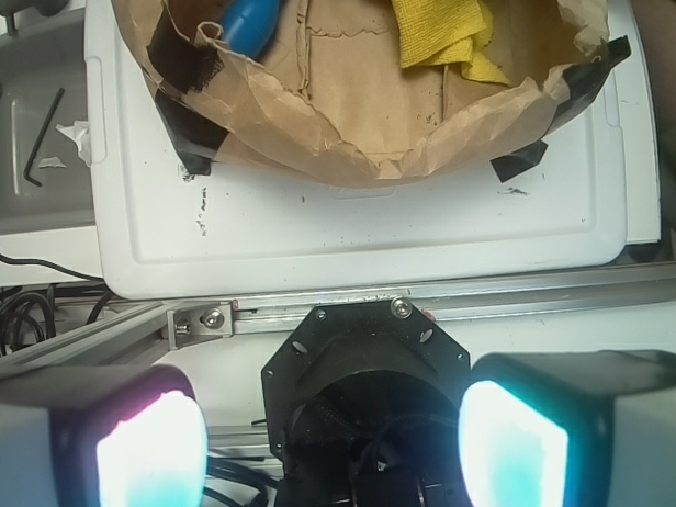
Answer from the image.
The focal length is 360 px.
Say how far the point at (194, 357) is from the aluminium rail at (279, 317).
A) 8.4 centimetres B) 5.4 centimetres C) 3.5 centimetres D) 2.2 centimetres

A)

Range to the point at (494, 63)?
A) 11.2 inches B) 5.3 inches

A)

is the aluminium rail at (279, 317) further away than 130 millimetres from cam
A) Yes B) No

A)

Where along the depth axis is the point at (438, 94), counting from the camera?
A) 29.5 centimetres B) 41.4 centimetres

A)

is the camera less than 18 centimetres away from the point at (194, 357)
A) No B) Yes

A)

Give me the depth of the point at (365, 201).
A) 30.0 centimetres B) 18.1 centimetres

A)

